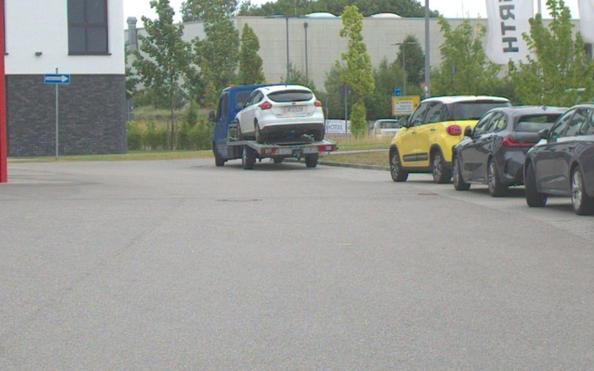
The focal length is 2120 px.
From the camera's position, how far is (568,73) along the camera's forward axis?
52127 millimetres

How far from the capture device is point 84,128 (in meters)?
74.9

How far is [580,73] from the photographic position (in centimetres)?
5234

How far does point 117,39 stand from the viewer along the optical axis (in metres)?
76.0

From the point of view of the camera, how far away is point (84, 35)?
74.9 metres

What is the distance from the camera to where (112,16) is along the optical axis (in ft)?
249

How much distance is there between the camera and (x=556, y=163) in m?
29.8
